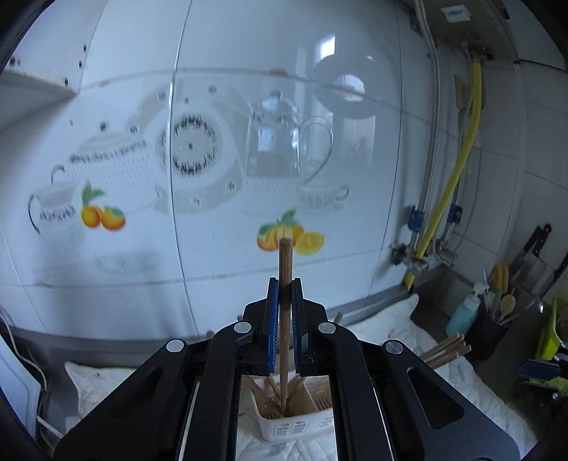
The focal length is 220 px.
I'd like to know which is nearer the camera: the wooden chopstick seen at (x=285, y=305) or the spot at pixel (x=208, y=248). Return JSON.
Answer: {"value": "wooden chopstick seen at (x=285, y=305)"}
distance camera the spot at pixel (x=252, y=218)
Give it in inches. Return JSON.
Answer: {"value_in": 10.2}
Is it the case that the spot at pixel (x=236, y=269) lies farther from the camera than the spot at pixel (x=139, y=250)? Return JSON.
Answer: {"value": true}
